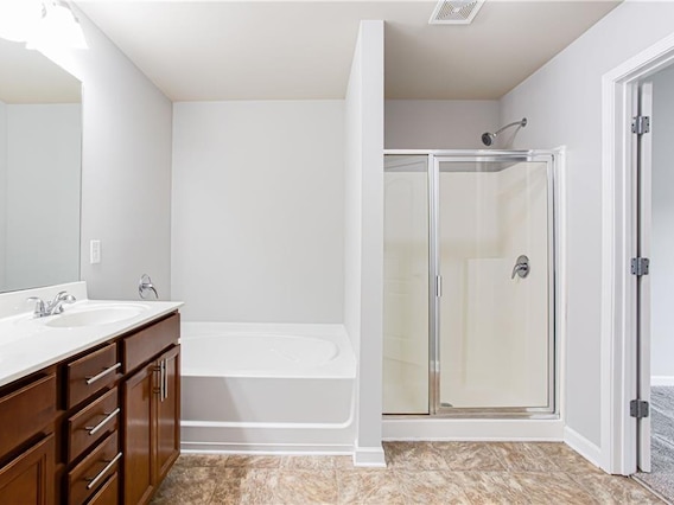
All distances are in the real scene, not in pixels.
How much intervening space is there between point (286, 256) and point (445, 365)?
1.52 meters

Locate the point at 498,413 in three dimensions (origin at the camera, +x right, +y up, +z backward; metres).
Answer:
(1.01, -1.00, -2.45)

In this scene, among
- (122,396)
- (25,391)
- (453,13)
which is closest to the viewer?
(25,391)

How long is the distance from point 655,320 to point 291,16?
11.9 ft

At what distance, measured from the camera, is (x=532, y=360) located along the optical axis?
2.57 m

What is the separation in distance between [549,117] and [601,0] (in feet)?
2.44

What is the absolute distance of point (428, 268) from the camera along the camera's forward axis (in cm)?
246

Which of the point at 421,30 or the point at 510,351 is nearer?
the point at 421,30

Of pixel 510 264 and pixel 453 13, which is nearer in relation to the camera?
pixel 453 13

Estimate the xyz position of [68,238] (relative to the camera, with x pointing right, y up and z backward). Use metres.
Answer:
(-1.33, 0.07, -1.86)

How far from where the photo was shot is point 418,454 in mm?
2199

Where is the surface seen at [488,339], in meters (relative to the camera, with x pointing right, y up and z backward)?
(1.00, -0.58, -2.61)

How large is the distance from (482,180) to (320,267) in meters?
1.42

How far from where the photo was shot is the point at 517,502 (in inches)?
71.0

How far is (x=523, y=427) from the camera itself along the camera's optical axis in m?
2.40

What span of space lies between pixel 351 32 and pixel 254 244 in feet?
5.82

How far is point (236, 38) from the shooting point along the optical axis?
88.5 inches

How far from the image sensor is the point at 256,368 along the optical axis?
2928mm

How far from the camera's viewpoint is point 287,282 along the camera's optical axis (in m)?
3.27

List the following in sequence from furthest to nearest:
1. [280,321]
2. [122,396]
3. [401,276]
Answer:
1. [280,321]
2. [401,276]
3. [122,396]

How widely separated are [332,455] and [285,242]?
1700mm

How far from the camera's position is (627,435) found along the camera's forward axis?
201cm
